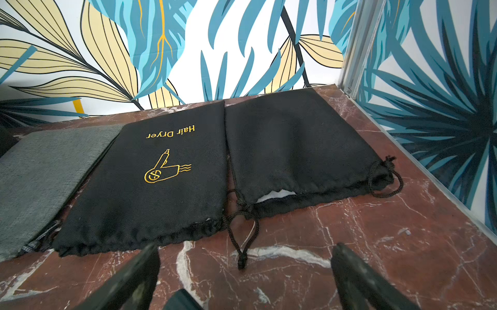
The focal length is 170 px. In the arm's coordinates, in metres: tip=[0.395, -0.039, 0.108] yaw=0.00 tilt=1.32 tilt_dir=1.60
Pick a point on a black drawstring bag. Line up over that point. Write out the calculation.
Black drawstring bag: pixel (297, 151)
Where the gripper would land: (254, 297)
Error right in the picture ≈ 0.067 m
Error up in the picture ≈ 0.148 m
Picture right, in the arm's axes = (cos(yaw), sin(yaw)) = (cos(0.00), sin(0.00)) = (1.000, 0.000)
Picture up, in the arm's axes = (-sin(yaw), cos(yaw)) = (0.000, 1.000)
Move = error right × picture right + error up × picture up = 0.067 × (1.000, 0.000) + 0.148 × (0.000, 1.000) = (0.067, 0.148) m
Target = tip + move = (0.395, -0.039) + (0.067, 0.148) = (0.462, 0.109) m
Length of the move = √(0.067² + 0.148²) = 0.162 m
Lined up before the move (within 0.02 m)? 0.162 ≥ 0.02, so no
